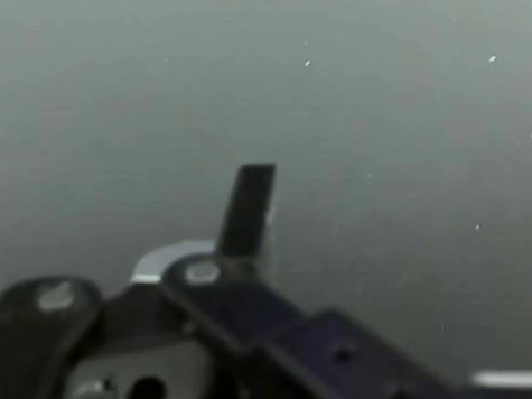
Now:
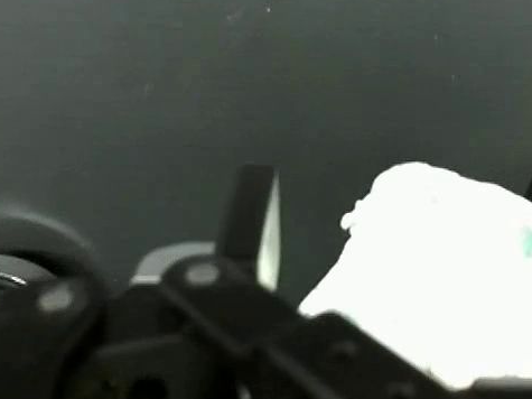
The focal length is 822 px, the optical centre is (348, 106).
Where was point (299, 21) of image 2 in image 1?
hidden
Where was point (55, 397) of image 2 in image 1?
on the gripper
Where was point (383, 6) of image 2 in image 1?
[406, 312]
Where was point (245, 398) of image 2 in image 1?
on the gripper
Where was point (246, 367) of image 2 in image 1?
on the gripper
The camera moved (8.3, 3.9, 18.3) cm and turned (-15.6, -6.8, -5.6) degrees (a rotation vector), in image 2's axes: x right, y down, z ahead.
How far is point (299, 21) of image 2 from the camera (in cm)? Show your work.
In image 1: hidden, so can't triangulate
Depth: about 38.9 cm
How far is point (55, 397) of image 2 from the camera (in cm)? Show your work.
In image 1: it moves with the camera, so can't triangulate
Depth: about 9.1 cm
